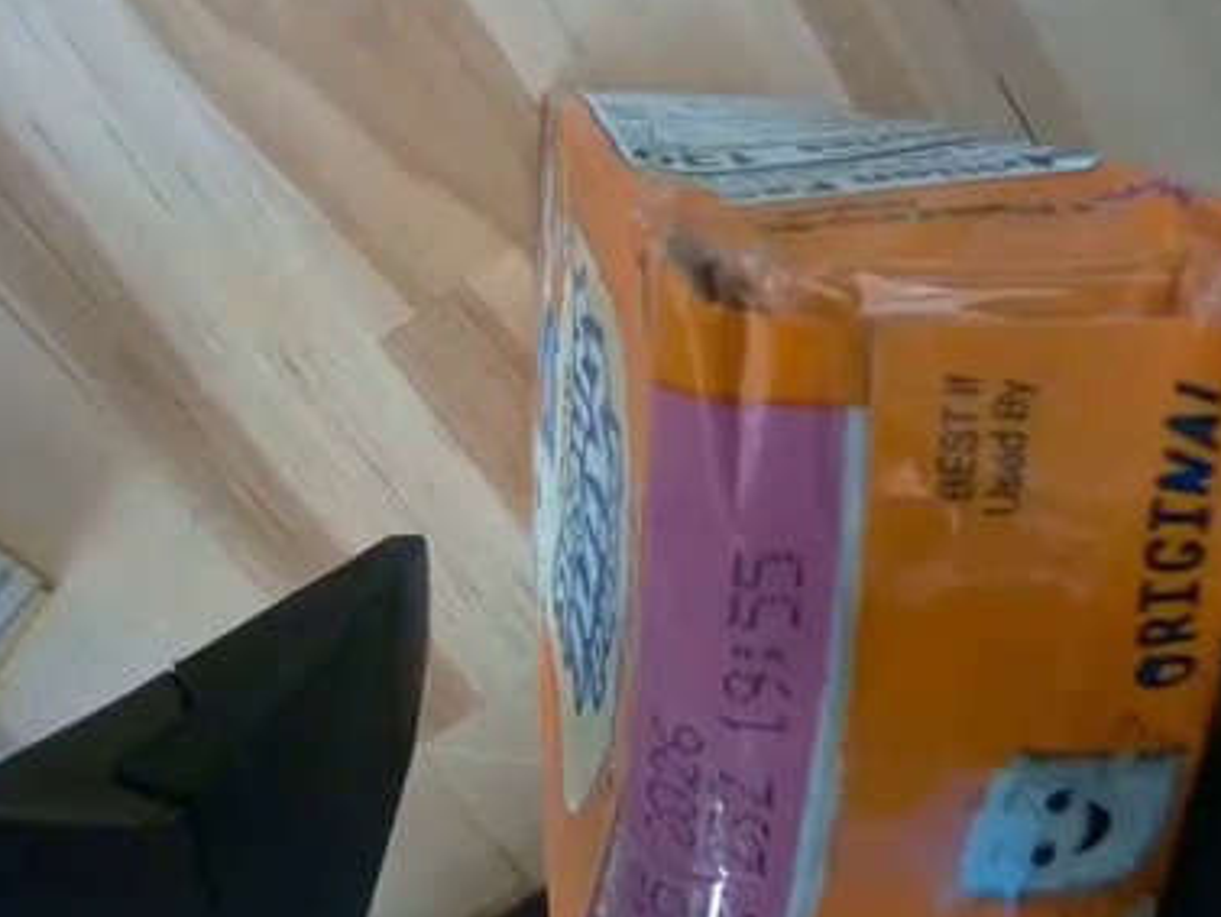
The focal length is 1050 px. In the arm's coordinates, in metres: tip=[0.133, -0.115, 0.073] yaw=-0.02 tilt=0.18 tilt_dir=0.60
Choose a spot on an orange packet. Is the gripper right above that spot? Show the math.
Orange packet: pixel (914, 523)
Spot straight below the gripper: (695, 585)
Gap right in the image ≈ 0.000 m
Gap up in the image ≈ 0.025 m
Image right, in the arm's axes = (cos(yaw), sin(yaw)) = (cos(-0.02), sin(-0.02)) = (1.000, -0.020)
Image up, in the arm's axes = (-sin(yaw), cos(yaw)) = (0.020, 1.000)
Move = gap right × image right + gap up × image up = 0.000 × (1.000, -0.020) + 0.025 × (0.020, 1.000) = (0.001, 0.025) m
Goal = tip + move = (0.133, -0.115) + (0.001, 0.025) = (0.134, -0.090) m
Distance to move = √(0.001² + 0.025²) = 0.025 m
Lined up (within 0.02 m)? 0.025 ≥ 0.02, so no
